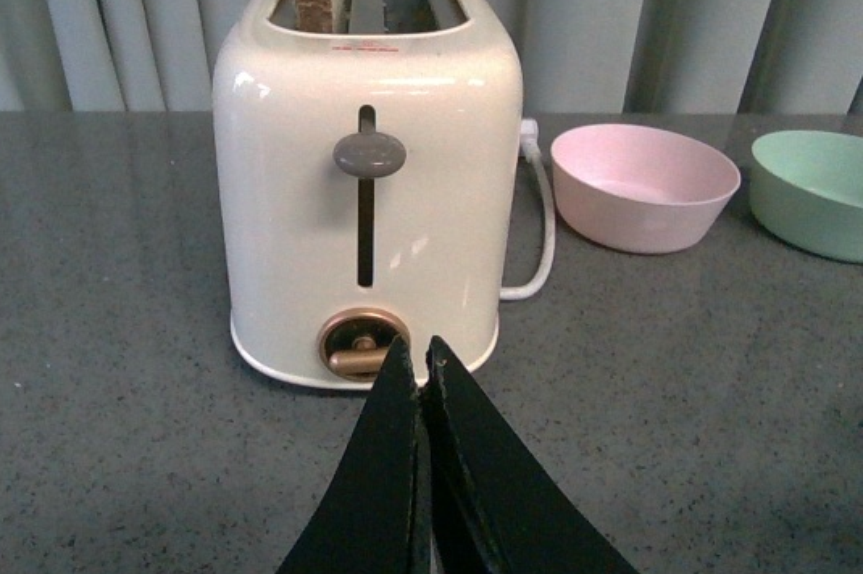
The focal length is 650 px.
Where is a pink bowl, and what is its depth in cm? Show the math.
Pixel: (628, 210)
Edge pixels: (555, 188), (736, 188)
Size in the image = 736 - 555 = 181 px
True size: about 10.9 cm
Depth = focal length * true size / size in the image = 650 * 10.9 / 181 = 39.1 cm
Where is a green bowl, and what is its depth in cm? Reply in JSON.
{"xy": [807, 173], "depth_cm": 47.0}
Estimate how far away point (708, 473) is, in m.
0.268
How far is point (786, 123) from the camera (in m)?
0.605
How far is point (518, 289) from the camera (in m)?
0.362
